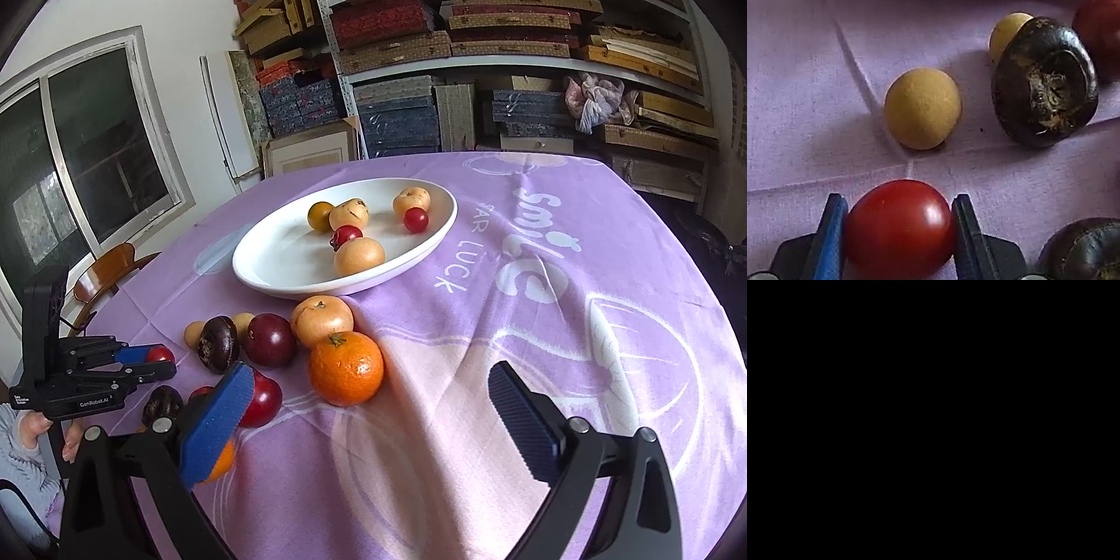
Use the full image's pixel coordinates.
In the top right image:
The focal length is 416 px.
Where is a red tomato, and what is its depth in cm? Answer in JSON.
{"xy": [898, 236], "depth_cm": 10.2}
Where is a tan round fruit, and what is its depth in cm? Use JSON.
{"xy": [922, 108], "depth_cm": 13.9}
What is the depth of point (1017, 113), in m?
0.141
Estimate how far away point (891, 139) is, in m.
0.154
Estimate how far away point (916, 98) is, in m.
0.140
